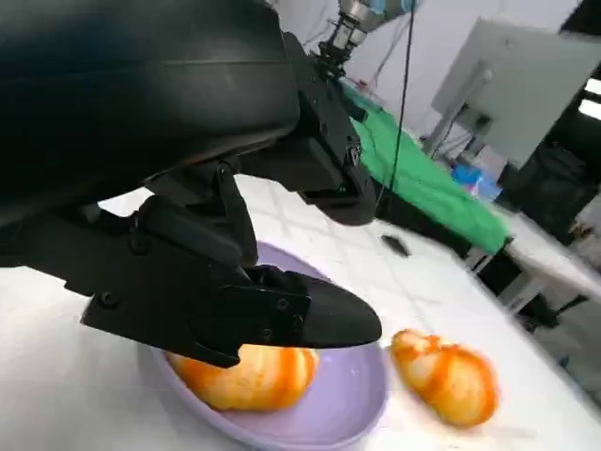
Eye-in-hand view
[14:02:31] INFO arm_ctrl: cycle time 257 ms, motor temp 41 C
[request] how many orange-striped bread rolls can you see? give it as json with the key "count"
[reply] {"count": 2}
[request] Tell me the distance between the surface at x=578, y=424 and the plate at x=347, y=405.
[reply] about 35.2 cm
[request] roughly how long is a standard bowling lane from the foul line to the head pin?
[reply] it's about 60 feet, or roughly 18.3 metres.
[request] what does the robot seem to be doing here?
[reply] it looks like it's moving bread rolls onto or off a purple plate.
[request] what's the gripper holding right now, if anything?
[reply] nothing, it looks empty
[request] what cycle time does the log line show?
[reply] the log shows a cycle time of 257 ms.
